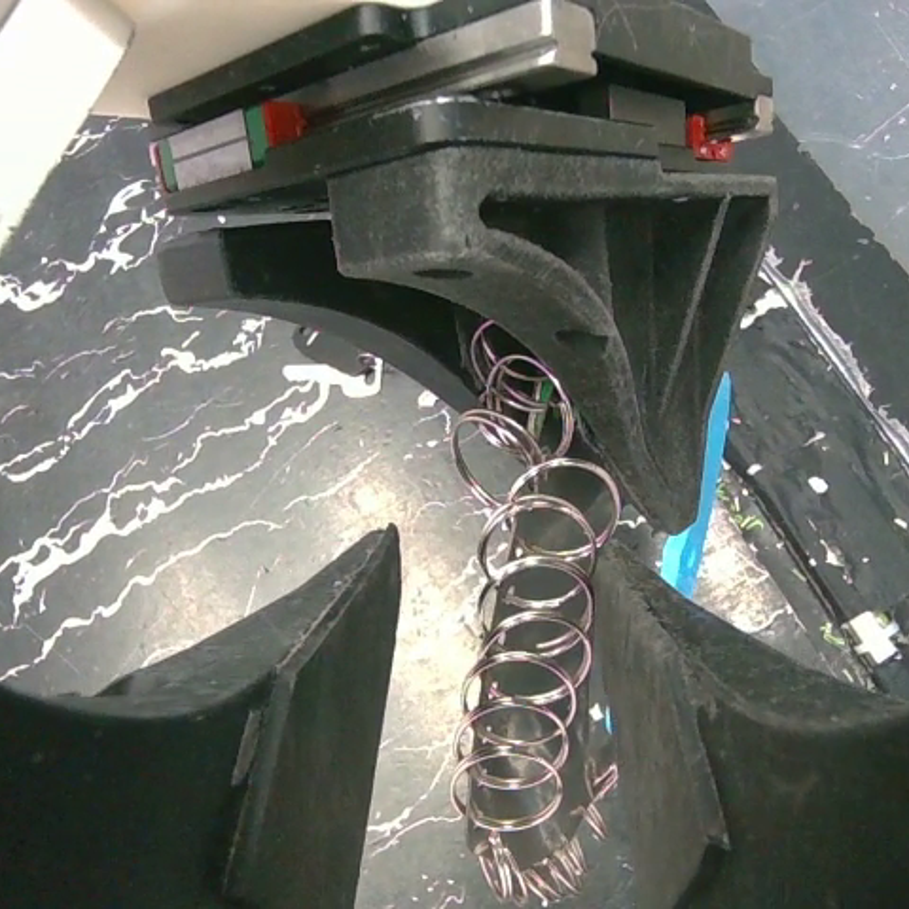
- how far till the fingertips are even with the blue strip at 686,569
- 4.0 cm.
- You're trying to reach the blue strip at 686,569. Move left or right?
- Right.
